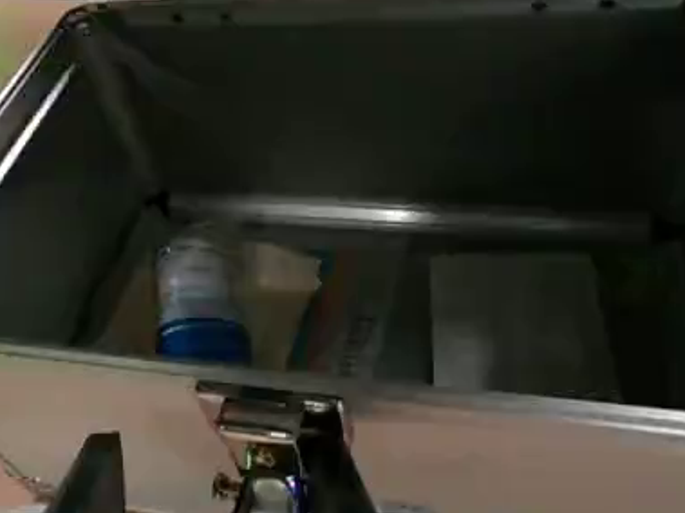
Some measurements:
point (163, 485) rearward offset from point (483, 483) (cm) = 4.8
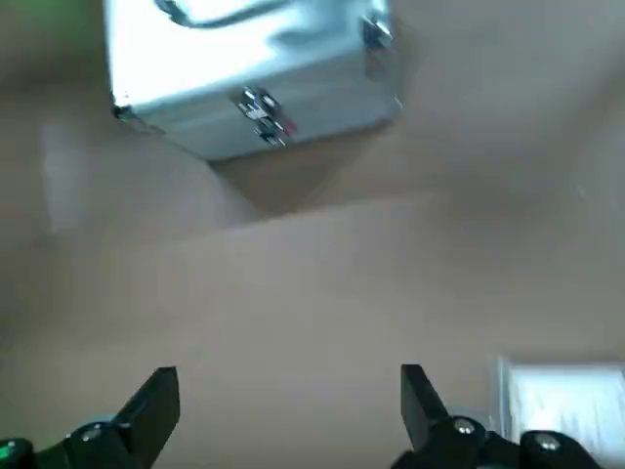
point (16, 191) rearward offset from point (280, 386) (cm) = 13.5
